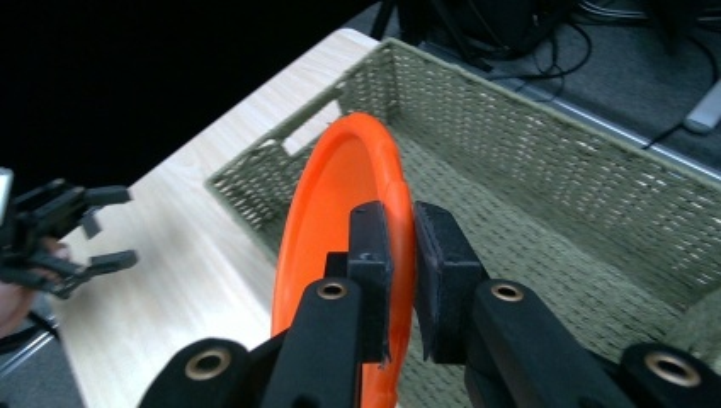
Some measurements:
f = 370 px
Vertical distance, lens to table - 374mm
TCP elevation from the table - 275mm
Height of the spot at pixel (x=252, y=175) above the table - 87mm
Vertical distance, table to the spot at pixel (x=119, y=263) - 89mm
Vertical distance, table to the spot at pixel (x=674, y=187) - 91mm
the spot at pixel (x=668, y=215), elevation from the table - 61mm
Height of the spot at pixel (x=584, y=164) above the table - 71mm
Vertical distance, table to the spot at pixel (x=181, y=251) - 0mm
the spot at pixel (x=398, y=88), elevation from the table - 47mm
